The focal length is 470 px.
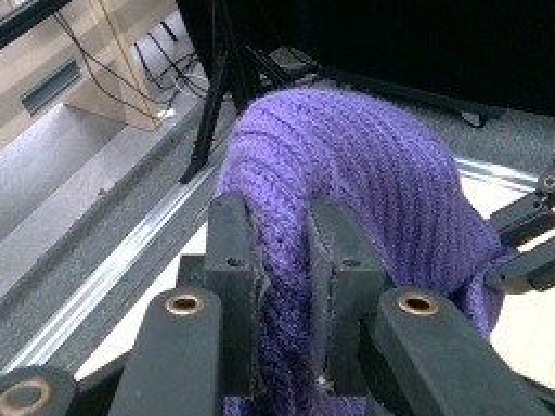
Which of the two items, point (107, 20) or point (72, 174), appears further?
point (72, 174)

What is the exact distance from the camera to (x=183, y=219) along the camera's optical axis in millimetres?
1377

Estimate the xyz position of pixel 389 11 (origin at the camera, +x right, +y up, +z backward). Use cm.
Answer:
(30.7, 54.7, -134.3)

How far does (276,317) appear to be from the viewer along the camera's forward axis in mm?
92

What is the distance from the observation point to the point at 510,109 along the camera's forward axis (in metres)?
1.486

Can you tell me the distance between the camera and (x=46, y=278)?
51.49 inches

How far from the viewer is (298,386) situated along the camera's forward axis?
3.66 inches

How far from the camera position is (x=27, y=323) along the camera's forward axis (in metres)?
1.221

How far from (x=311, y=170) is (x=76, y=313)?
4.162 feet

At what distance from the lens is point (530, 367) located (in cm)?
41.6

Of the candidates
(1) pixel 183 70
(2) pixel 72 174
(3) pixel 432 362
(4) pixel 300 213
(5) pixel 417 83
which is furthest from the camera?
(1) pixel 183 70

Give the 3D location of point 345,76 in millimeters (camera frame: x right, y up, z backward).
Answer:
(224, 441, -1611)

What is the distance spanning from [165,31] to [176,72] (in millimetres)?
339

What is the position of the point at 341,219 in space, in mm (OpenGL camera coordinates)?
(12, -2, -94)

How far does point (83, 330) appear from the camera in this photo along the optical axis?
3.883ft

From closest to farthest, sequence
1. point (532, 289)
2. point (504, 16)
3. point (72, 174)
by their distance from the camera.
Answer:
point (532, 289) → point (504, 16) → point (72, 174)

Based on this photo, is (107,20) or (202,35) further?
(202,35)

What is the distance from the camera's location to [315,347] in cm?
8.9

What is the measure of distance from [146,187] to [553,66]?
1170mm

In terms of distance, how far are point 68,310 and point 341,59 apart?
3.774ft

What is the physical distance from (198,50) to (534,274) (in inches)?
64.78

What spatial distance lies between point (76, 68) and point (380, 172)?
4.734ft

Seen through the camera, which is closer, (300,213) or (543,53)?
(300,213)
